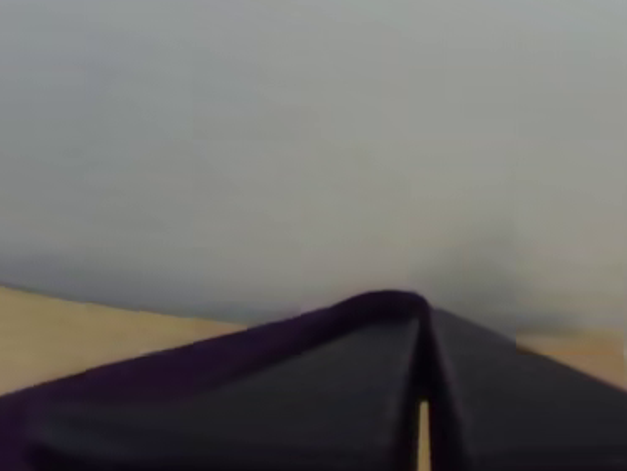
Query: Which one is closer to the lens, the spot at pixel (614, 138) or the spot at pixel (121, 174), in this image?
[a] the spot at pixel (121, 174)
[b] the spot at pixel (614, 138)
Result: a
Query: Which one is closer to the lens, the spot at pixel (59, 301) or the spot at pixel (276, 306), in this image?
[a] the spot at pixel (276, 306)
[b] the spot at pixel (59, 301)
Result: b
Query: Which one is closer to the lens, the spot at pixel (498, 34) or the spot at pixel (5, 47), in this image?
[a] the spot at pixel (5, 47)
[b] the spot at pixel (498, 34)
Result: a
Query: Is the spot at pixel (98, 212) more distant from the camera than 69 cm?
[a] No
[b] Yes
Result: a
